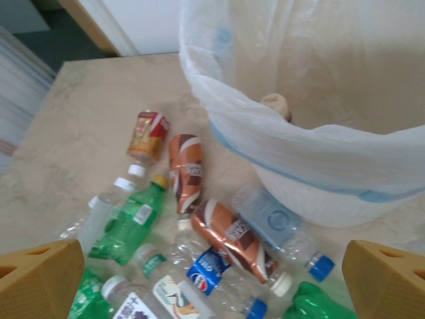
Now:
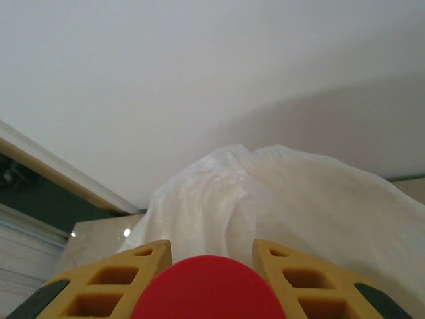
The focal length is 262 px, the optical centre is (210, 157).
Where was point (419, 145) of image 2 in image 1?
out of view
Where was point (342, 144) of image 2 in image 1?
out of view
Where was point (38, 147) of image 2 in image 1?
out of view
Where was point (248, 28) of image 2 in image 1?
out of view
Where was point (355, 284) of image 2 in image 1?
on the gripper
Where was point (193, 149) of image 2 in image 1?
out of view
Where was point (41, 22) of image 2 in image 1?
out of view
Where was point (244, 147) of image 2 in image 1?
out of view
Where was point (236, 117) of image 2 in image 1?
out of view
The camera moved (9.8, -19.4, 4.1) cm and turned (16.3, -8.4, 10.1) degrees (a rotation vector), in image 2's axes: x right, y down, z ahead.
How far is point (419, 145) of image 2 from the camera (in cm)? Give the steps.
Same point in image 1: out of view, so can't triangulate
Estimated depth ≈ 37.4 cm
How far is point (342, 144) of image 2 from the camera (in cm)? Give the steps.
Same point in image 1: out of view, so can't triangulate
Estimated depth ≈ 40.0 cm
